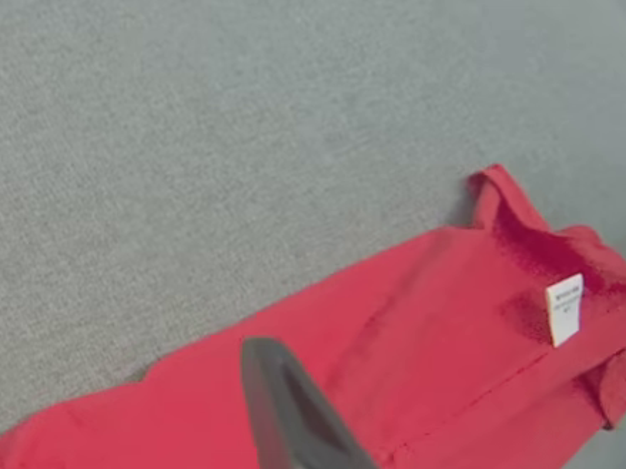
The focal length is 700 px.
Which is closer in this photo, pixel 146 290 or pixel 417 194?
pixel 146 290

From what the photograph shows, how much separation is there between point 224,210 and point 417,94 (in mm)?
172

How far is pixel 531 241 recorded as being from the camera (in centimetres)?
41.7

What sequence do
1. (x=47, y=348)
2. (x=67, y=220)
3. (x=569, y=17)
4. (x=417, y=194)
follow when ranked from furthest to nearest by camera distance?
(x=569, y=17)
(x=417, y=194)
(x=67, y=220)
(x=47, y=348)

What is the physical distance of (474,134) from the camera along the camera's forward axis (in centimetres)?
47.0

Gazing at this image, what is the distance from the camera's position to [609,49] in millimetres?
617

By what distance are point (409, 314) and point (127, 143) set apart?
15.4 cm

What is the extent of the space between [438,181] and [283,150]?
4.10 inches

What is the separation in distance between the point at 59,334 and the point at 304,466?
20.4 centimetres

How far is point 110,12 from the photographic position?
350mm

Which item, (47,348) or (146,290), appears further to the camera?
(146,290)

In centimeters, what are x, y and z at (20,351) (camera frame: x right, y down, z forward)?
(-10.9, 4.4, 24.7)

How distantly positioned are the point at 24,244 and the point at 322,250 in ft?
0.486

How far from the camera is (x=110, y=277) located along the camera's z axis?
0.282 metres

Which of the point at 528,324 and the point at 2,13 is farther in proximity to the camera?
the point at 528,324

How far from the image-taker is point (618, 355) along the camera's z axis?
41.7 cm

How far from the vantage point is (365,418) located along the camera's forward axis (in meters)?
0.308

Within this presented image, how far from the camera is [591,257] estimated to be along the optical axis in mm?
410

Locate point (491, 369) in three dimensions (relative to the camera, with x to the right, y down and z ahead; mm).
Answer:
(83, 66, 365)

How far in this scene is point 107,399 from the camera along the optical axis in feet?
0.806

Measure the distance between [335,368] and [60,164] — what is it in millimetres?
149

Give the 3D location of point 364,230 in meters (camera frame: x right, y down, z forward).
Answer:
(0.024, -0.001, 0.377)

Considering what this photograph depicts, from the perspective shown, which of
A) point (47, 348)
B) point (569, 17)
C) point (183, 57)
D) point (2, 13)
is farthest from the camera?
point (569, 17)
